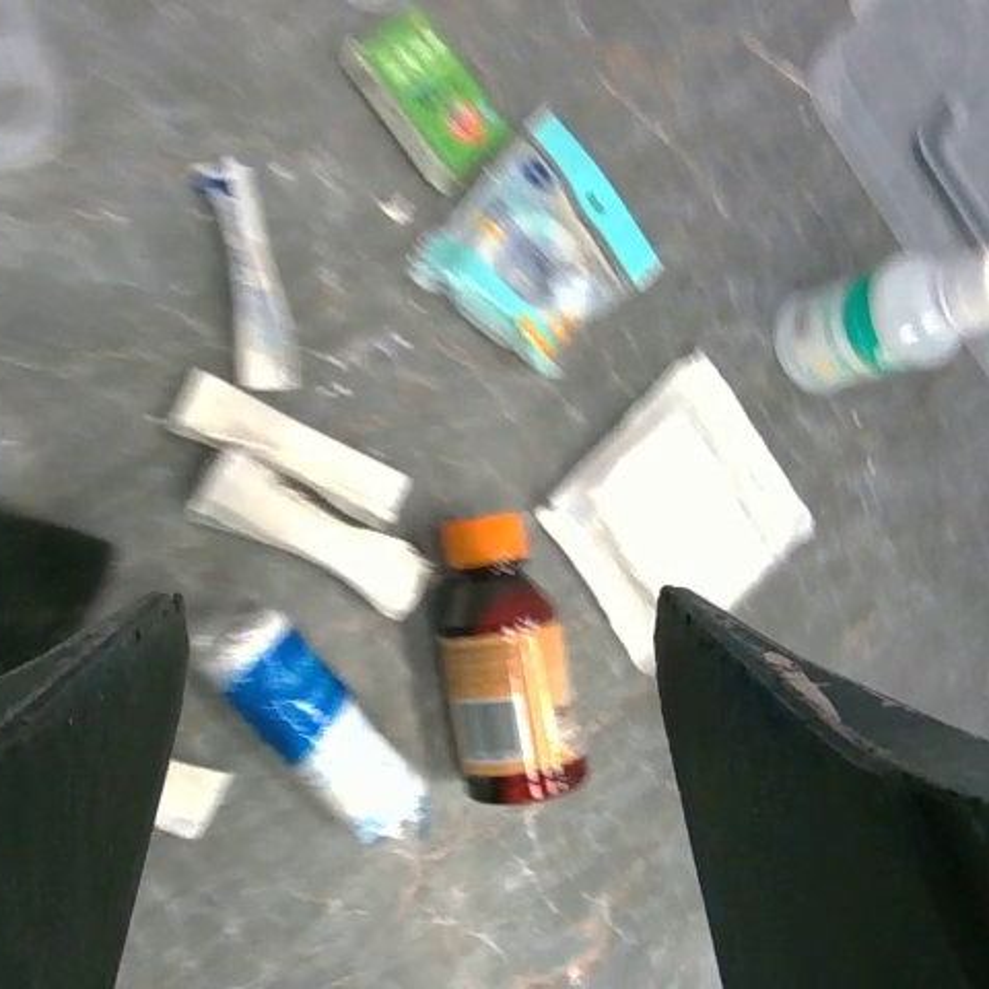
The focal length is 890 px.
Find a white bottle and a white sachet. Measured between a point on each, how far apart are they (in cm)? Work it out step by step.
White bottle: at (872, 328), depth ~ 36.2 cm
White sachet: at (678, 509), depth ~ 37.0 cm
Offset in the image plane ~ 10.7 cm
Depth offset = 37.0 - 36.2 = 0.8 cm
Total distance = sqrt(offset in the image plane**2 + depth offset**2) = sqrt(10.7**2 + 0.8**2) = 10.7 cm
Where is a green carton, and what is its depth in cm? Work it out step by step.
Location: (417, 83)
Opposite edges: (388, 125), (466, 68)
Size in pixels = sqrt((466 - 388)**2 + (125 - 68)**2) = 97 px
True size ~ 3.7 cm
Distance from the camera = focal length * true size / size in pixels = 890 * 3.7 / 97 = 33.9 cm
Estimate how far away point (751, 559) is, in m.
0.39
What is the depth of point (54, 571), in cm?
28.2
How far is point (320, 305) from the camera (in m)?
0.33
